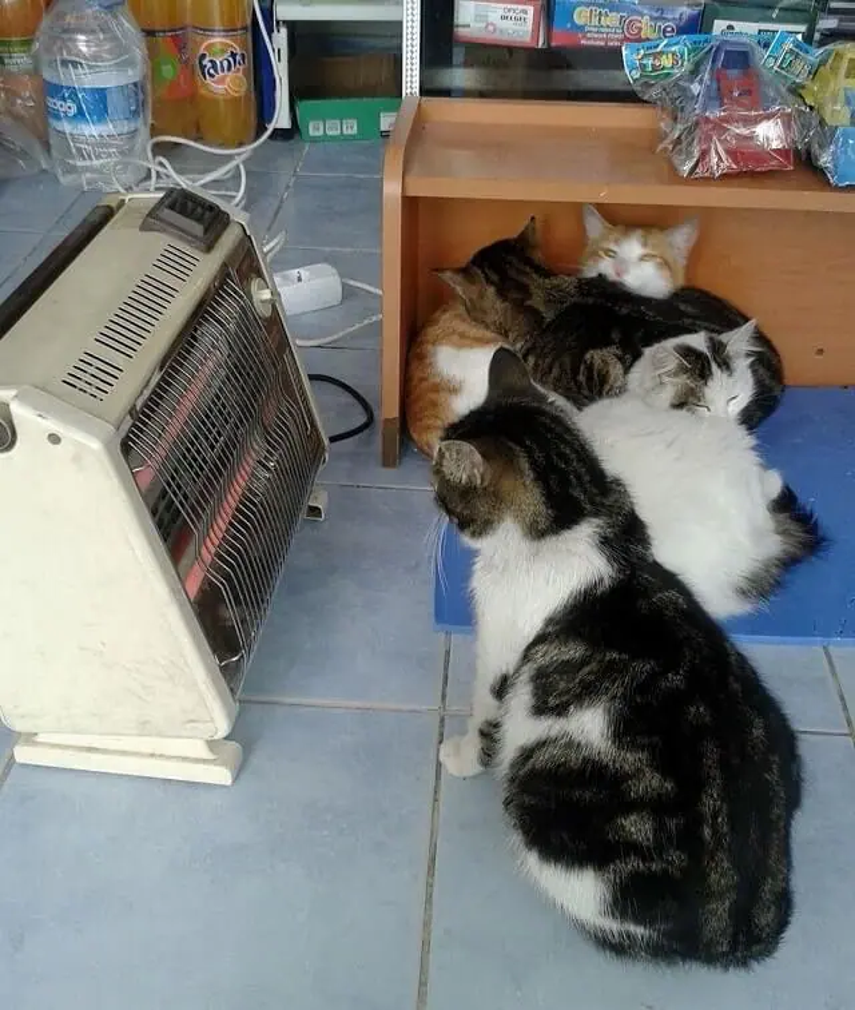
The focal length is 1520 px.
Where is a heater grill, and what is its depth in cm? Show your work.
Position in the image: (225, 466)
Edges: (225, 274), (233, 687)
Apparent size = sqrt((233 - 225)^2 + (687 - 274)^2) = 413 px
True size ≈ 36.9 cm
Depth = focal length * true size / apparent size = 1520 * 36.9 / 413 = 135.8 cm
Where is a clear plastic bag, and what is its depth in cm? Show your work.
Position in the image: (722, 102)
Edges: (624, 51), (806, 146)
Apparent size = sqrt((806 - 624)^2 + (146 - 51)^2) = 205 px
True size ≈ 21.9 cm
Depth = focal length * true size / apparent size = 1520 * 21.9 / 205 = 162.4 cm
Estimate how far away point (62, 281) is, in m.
1.284
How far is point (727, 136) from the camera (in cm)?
160.2
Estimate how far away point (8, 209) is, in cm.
217.5
